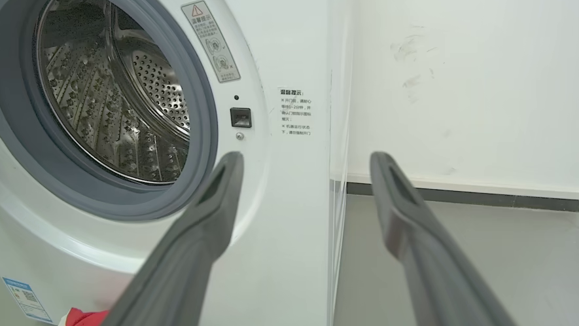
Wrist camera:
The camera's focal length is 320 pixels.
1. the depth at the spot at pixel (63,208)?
50.5 cm
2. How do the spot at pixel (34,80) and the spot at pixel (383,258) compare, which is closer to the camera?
The spot at pixel (34,80)
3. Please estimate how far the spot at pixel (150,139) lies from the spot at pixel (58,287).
36.2 cm
